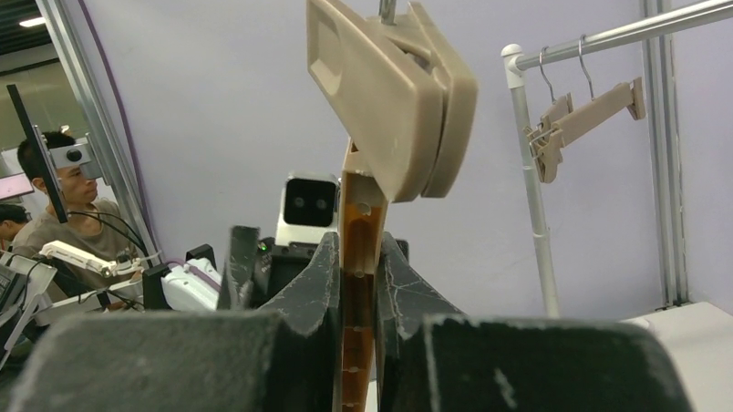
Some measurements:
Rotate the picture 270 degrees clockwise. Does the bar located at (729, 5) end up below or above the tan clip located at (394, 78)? above
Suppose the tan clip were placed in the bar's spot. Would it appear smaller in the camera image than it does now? yes
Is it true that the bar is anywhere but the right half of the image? no
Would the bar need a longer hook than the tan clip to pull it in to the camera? yes
